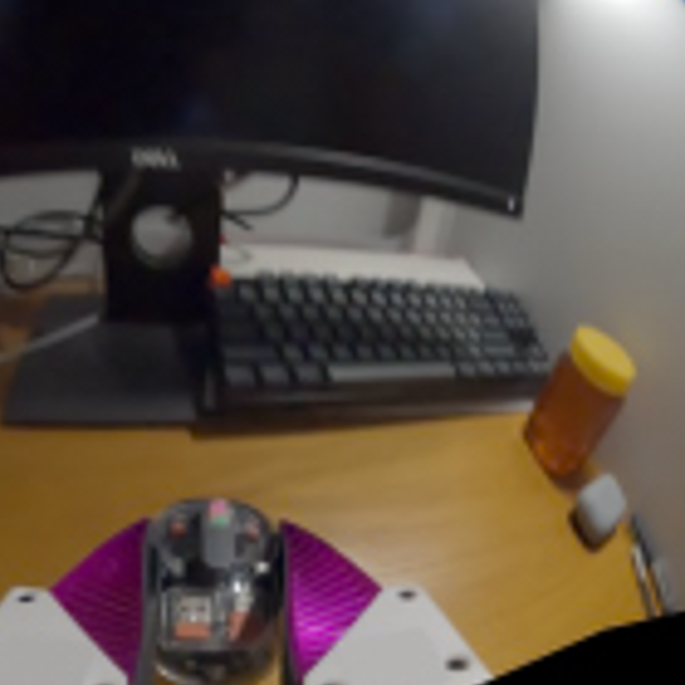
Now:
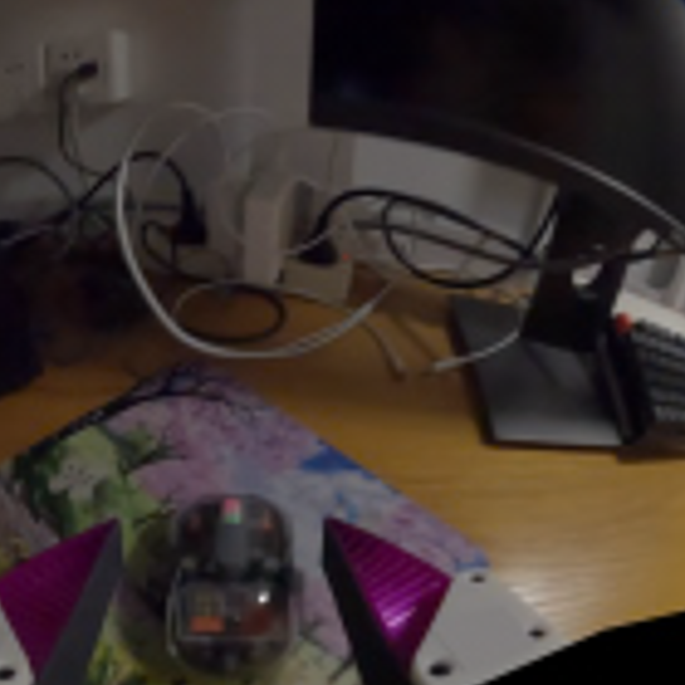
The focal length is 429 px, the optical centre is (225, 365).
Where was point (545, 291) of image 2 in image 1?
[107, 270]
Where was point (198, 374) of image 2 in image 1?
out of view
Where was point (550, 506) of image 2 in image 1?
[45, 482]
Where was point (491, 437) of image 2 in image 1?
[3, 419]
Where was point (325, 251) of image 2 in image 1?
out of view
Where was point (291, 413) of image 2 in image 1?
out of view
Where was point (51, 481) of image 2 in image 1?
out of view
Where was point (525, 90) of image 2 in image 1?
out of view
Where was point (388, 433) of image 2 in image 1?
out of view
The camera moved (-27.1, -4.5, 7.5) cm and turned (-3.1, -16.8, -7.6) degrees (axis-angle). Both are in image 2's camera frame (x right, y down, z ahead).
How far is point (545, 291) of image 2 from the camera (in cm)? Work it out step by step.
Match in image 1: (107, 270)
Lens distortion: too large to triangulate
Estimated depth: about 30.1 cm
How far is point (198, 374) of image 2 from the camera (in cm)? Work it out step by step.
Match in image 1: out of view, so can't triangulate
Estimated depth: about 31.9 cm
